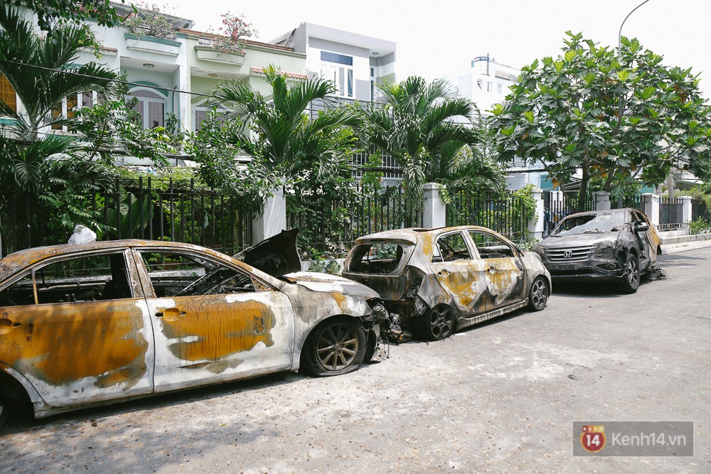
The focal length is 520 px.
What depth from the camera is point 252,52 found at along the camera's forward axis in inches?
798

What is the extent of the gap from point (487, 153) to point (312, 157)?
17.0 feet

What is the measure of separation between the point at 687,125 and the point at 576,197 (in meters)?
4.61

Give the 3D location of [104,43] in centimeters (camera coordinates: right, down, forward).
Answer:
(-838, -646, 1736)

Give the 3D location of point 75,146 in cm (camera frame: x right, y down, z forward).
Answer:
(-462, -149, 856)

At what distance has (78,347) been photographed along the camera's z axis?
4.11 meters

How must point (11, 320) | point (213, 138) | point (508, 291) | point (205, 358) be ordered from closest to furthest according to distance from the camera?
point (11, 320) → point (205, 358) → point (508, 291) → point (213, 138)

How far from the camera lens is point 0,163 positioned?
293 inches

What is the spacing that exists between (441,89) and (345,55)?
15063 millimetres

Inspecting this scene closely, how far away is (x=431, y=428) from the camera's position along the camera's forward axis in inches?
158

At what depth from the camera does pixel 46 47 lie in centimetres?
818

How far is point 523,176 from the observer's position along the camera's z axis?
31.7 metres

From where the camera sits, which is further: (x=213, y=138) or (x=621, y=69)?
(x=621, y=69)

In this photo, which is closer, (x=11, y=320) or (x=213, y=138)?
(x=11, y=320)

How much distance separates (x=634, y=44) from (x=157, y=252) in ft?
50.5

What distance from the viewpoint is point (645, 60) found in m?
14.9

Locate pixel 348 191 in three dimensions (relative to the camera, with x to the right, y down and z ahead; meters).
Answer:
(-0.17, -1.01, 11.52)

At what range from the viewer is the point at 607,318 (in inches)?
315

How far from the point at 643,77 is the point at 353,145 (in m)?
9.17

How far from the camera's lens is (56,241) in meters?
8.58

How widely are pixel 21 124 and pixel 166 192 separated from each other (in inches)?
94.4

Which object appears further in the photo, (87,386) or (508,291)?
(508,291)

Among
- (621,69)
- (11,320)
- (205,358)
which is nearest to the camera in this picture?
(11,320)
